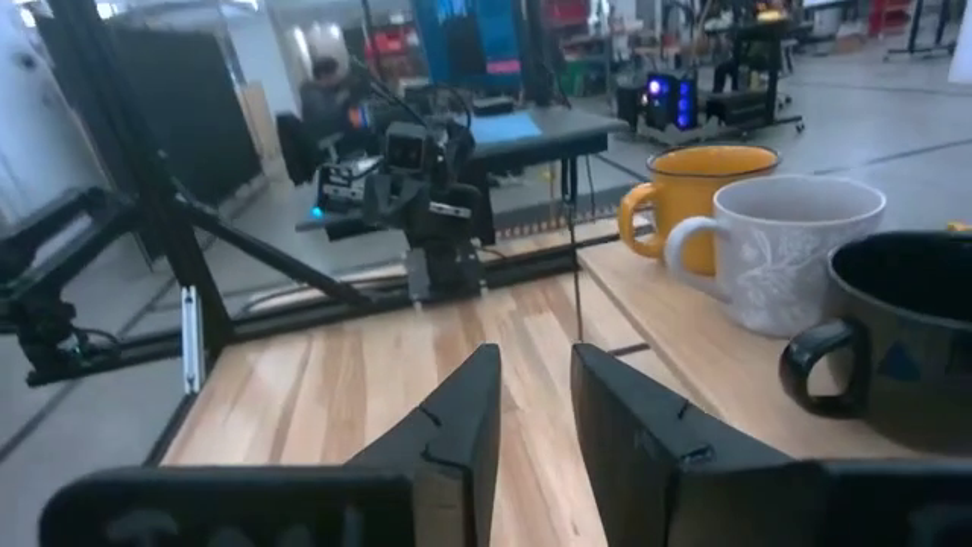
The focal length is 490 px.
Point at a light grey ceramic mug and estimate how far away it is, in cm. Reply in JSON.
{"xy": [775, 295], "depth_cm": 32.8}
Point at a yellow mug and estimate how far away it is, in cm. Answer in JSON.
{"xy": [684, 175], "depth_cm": 41.5}
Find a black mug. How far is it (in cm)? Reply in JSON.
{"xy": [899, 294], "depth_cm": 27.7}
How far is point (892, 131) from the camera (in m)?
4.05
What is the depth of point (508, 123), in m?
1.34
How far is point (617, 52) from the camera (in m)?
5.30
